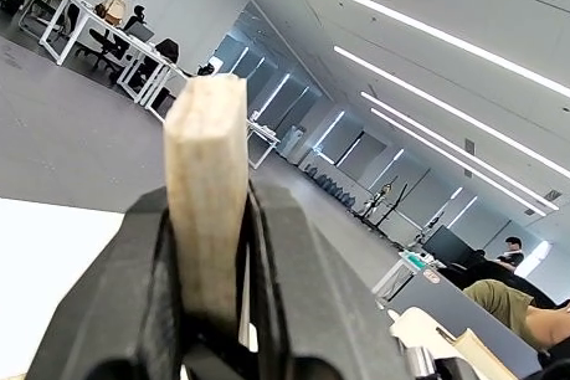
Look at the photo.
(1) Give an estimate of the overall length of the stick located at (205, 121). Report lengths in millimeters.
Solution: 52mm
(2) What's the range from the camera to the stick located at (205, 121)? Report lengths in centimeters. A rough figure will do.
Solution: 7cm
